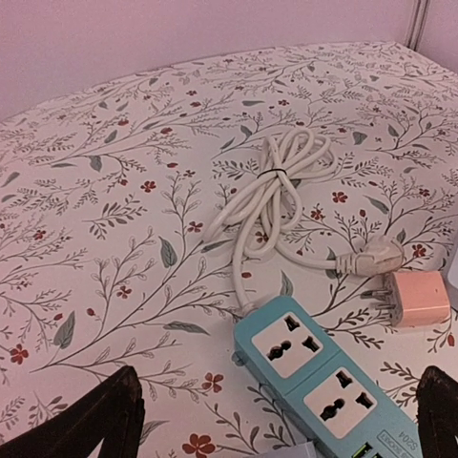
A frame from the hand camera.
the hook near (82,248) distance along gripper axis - No hook in this image
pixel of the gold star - Not visible
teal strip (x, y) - (328,382)
